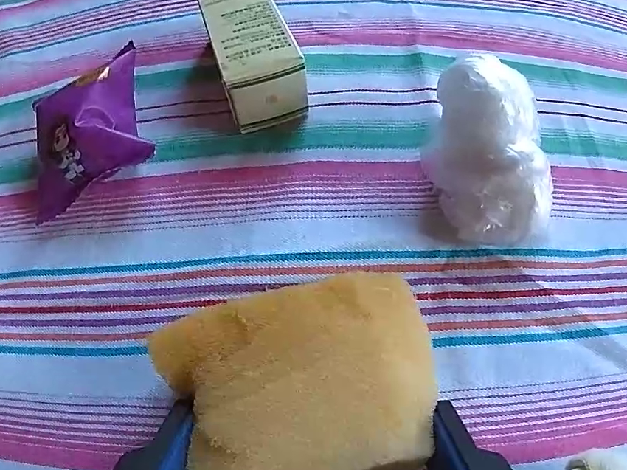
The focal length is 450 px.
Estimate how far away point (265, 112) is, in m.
0.164
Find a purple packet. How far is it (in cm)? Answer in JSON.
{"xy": [85, 127], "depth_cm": 14.1}
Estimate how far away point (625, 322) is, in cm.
13.6
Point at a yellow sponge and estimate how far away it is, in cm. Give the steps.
Location: (311, 384)
Opposite edges: (194, 434), (433, 361)
Size in pixels = sqrt((433 - 194)^2 + (434 - 361)^2) = 250 px
Real size ≈ 6.4 cm
Distance = focal length * real size / size in pixels = 450 * 6.4 / 250 = 11.5 cm
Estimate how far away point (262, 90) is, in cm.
15.4
